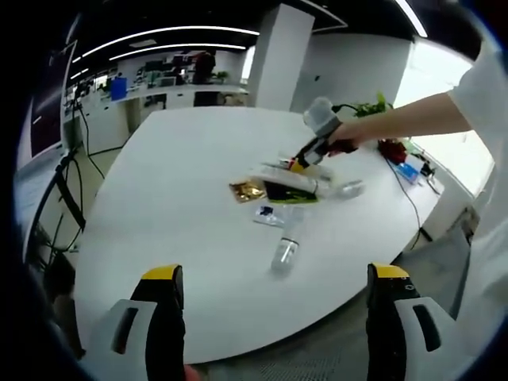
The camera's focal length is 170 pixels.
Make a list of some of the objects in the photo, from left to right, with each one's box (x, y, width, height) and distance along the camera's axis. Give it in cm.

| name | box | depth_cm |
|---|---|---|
| computer monitor | [159, 76, 17, 11] | 224.3 |
| gold snack packet | [229, 180, 37, 23] | 35.5 |
| white small packet | [253, 202, 34, 26] | 31.2 |
| clear plastic bottle | [271, 206, 34, 69] | 21.7 |
| clear plastic bottle | [337, 179, 28, 20] | 40.6 |
| green potted plant | [354, 92, 40, 25] | 88.6 |
| red object | [378, 140, 29, 25] | 84.2 |
| blue box | [390, 162, 29, 22] | 66.6 |

